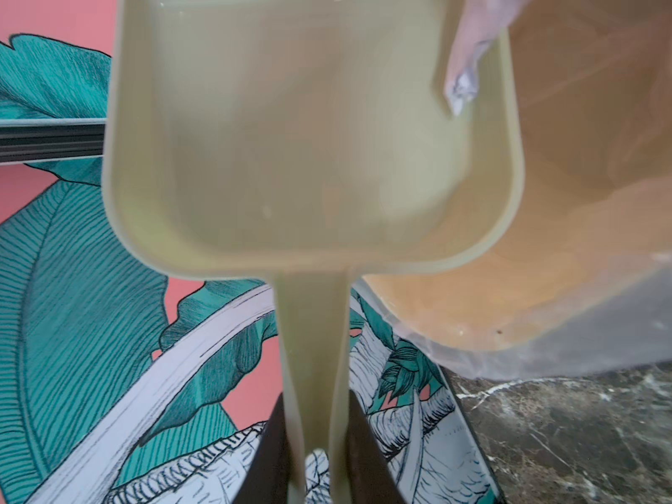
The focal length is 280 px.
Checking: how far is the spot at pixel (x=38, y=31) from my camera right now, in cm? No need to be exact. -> Looks like 28 cm.
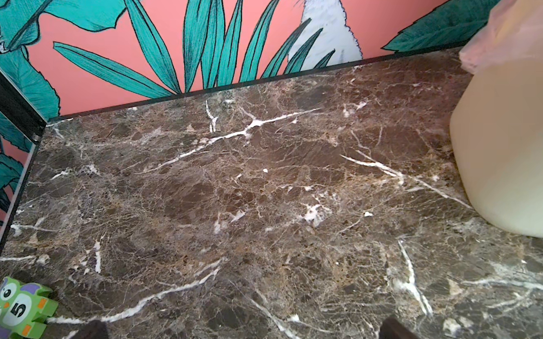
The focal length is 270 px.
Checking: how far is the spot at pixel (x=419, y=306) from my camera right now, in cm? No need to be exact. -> Looks like 29 cm.
